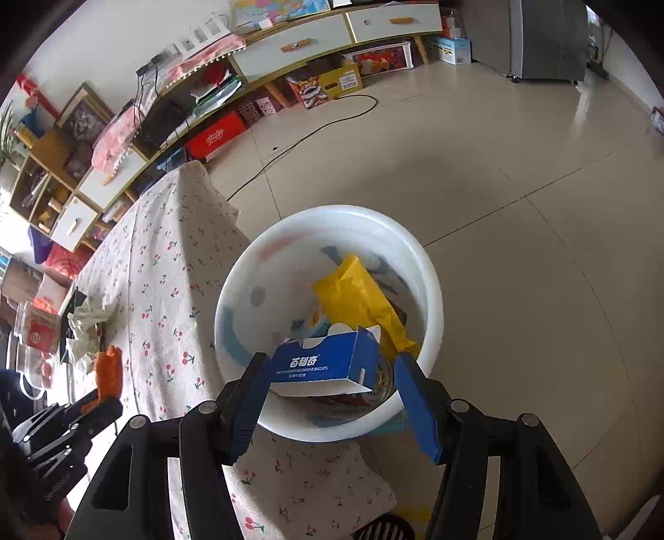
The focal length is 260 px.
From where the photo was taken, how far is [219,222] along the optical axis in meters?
0.399

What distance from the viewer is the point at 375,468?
383 mm

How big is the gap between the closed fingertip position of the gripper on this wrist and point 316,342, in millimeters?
93

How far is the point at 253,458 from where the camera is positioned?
0.526ft

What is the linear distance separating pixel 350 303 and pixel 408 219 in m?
0.380

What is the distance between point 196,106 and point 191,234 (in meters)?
0.930

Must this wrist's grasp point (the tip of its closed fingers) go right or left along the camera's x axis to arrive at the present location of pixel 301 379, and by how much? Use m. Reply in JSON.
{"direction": "left", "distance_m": 0.027}

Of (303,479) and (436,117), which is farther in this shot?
(436,117)

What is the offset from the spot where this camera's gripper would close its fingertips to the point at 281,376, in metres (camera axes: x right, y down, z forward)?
(-0.046, 0.035, 0.077)

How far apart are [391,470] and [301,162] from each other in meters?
0.841

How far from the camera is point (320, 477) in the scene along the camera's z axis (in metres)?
0.214

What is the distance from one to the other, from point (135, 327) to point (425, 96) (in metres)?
1.100

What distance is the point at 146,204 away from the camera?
329 mm

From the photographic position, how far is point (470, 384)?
395 mm

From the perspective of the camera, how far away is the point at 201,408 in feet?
0.229

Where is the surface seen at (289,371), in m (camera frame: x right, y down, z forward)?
(-0.037, 0.067, 0.208)

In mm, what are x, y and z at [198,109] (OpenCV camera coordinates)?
(-536, -725, 716)

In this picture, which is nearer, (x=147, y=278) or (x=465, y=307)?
(x=147, y=278)

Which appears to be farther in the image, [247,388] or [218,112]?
[218,112]

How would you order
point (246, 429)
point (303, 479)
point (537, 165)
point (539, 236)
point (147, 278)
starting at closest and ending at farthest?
point (246, 429) < point (303, 479) < point (147, 278) < point (539, 236) < point (537, 165)

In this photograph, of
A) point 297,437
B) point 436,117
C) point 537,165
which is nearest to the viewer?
point 297,437

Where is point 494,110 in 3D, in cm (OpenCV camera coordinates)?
(58.3, -66.1, 61.3)

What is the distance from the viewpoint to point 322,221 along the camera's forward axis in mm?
224

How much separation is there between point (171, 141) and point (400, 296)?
111.5 cm

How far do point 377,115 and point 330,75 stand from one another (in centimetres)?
29.9

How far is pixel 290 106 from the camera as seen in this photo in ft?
3.019

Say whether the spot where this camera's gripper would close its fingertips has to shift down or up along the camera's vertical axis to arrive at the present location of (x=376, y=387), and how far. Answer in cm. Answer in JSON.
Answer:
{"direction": "down", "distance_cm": 4.5}
